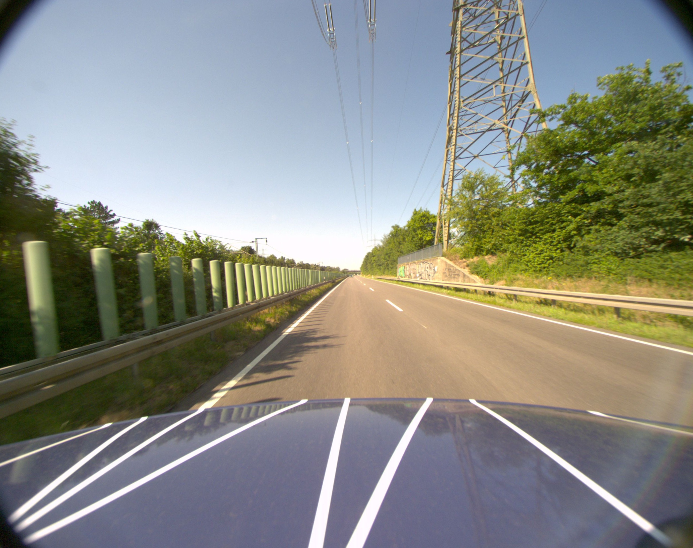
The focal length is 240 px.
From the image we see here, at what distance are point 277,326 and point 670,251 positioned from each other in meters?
13.9

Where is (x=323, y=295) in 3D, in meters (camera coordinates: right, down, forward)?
(-1.94, 1.48, 19.76)

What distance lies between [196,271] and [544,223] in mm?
16545

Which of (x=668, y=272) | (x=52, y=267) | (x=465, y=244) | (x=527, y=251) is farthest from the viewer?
(x=465, y=244)

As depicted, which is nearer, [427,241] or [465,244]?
[465,244]

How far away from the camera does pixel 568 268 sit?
11428mm

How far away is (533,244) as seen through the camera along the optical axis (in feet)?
46.2

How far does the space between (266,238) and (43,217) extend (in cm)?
2950

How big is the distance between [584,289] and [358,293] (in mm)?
12886

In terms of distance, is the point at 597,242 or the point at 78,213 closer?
the point at 78,213

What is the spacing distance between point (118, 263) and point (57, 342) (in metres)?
2.54

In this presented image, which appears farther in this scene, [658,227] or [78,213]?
[658,227]

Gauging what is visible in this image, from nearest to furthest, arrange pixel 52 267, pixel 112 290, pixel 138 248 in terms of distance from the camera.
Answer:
pixel 52 267 < pixel 112 290 < pixel 138 248

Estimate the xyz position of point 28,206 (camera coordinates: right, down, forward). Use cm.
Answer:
(-529, -116, 404)

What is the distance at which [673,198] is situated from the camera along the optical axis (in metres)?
8.22

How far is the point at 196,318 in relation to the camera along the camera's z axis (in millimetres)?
5095

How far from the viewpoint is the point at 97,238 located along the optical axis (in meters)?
6.20

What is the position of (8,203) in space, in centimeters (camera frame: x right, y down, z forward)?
(-543, -117, 389)

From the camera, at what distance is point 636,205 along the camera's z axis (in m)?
8.81

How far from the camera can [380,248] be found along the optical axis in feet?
254

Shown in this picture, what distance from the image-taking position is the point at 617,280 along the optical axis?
30.0 feet

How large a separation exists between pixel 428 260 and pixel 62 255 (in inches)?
873

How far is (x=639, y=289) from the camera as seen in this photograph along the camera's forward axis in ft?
27.7
